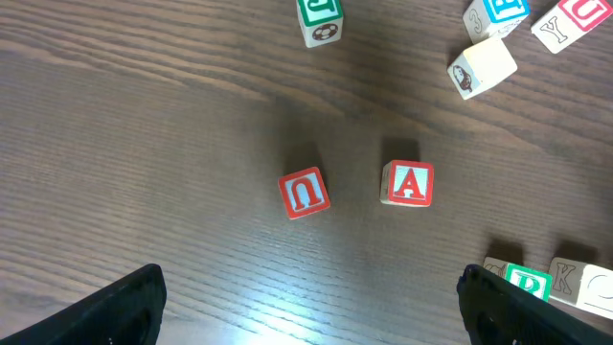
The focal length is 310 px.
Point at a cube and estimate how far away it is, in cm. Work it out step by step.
Pixel: (327, 24)
Edge pixels: (300, 23), (342, 23)
Span in the image = 342 − 300 = 42 px
True span ≈ 3.2 cm
Depth = focal length × true span ÷ span in the image = 310 × 3.2 ÷ 42 = 23.6 cm
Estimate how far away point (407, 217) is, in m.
0.242
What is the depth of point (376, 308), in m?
0.234
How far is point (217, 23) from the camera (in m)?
0.267
